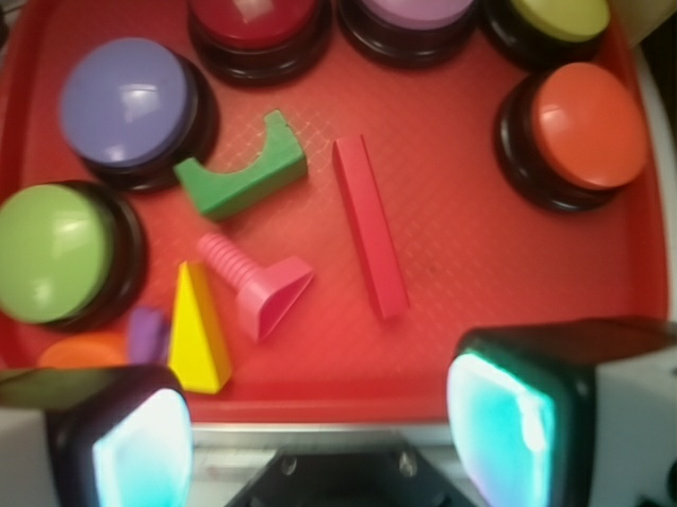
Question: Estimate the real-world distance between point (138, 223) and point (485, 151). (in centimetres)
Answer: 21.3 centimeters.

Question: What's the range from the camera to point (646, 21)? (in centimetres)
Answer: 19.0 centimeters.

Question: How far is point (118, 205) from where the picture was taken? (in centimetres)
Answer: 19.3 centimeters.

